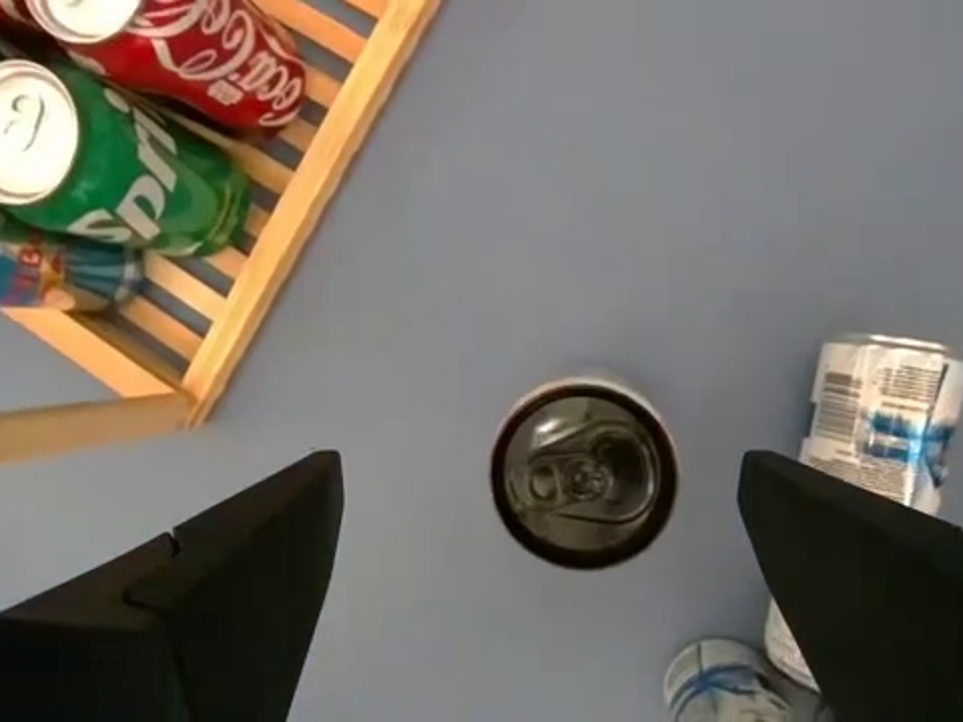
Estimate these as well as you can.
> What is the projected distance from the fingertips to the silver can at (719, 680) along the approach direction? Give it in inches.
approx. 5.1 inches
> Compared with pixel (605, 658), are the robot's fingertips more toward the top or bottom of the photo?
top
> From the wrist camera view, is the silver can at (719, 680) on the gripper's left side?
no
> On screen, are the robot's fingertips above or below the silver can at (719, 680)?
above
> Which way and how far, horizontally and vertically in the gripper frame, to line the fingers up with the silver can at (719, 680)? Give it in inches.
right 3.8 inches; down 6.9 inches
